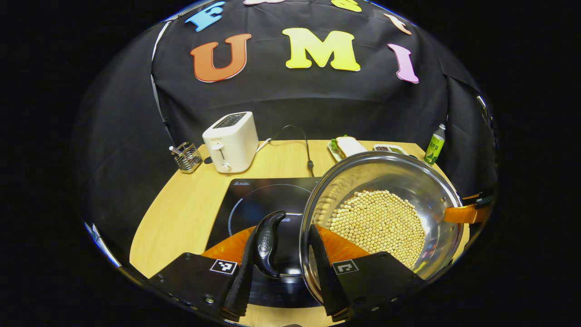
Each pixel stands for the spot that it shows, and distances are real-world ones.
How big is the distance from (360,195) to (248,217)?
8.16 inches

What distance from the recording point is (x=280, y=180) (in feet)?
1.104

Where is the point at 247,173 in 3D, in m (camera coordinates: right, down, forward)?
(-0.130, 0.030, 0.430)

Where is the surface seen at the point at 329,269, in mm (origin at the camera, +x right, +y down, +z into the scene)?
(24, 72, 64)

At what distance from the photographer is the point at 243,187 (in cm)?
32.2

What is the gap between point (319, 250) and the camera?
0.294 ft

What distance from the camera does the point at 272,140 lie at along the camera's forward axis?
2.158 feet

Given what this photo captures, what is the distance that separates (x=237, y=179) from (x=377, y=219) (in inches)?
12.60

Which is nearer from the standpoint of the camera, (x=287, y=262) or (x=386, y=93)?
(x=287, y=262)

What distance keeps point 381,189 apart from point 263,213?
0.222m

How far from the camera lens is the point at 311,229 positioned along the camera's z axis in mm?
125

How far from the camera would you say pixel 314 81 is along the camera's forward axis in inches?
19.54

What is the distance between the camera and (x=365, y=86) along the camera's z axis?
0.491m

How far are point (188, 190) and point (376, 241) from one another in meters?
0.492

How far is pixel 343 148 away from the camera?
0.458 metres

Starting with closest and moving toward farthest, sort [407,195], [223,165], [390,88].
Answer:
[407,195] < [223,165] < [390,88]

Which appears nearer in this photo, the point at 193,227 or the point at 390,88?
the point at 193,227

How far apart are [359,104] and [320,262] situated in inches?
26.69

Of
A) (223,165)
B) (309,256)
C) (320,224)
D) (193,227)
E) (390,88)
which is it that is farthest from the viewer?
(390,88)

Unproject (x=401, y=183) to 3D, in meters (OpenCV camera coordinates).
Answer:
(0.200, 0.038, 0.203)

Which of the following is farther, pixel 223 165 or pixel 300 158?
pixel 300 158

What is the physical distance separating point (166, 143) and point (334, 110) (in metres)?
0.850

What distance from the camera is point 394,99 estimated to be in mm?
507
